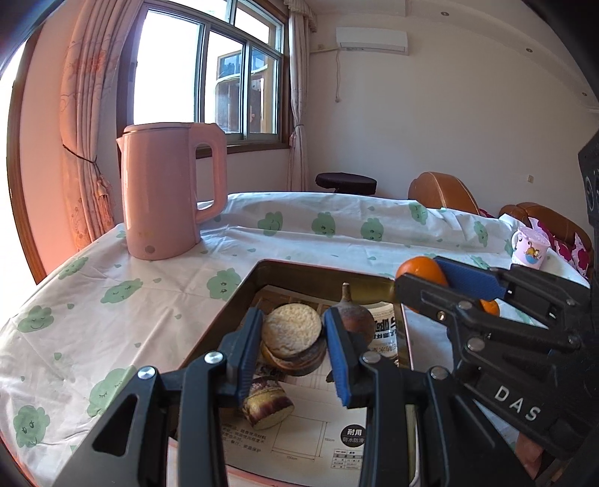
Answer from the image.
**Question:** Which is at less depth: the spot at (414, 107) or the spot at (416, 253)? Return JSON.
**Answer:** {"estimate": "spot at (416, 253)"}

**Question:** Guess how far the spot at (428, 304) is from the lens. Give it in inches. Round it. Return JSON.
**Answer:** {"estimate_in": 4}

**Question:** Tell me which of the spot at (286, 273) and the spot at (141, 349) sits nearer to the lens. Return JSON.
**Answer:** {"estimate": "spot at (141, 349)"}

